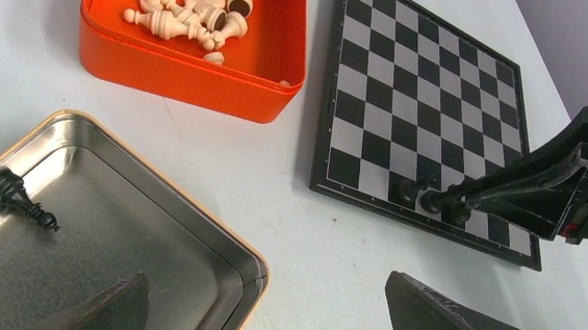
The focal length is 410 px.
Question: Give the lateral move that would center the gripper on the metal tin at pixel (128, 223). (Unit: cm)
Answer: From here, 10.6cm to the left.

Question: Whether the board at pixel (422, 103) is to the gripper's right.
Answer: yes

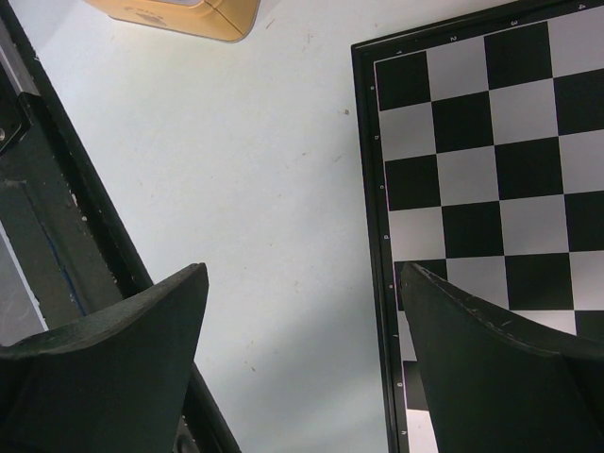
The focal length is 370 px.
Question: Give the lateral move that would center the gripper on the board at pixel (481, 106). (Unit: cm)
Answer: From here, 11.4cm to the right.

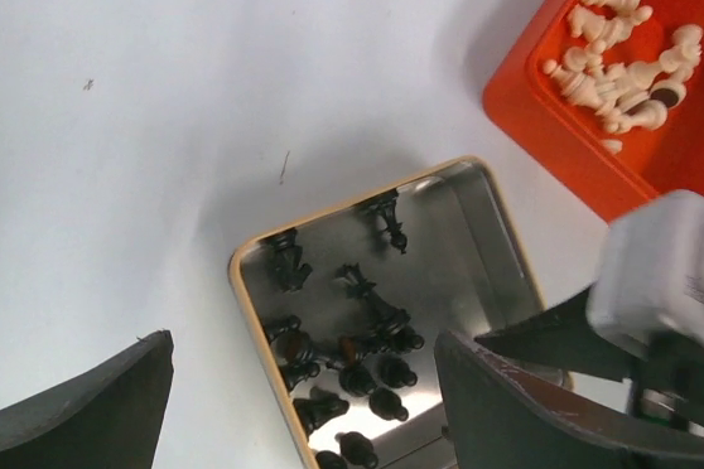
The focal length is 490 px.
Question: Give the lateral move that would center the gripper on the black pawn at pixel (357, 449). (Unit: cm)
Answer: From here, 3.4cm to the right.

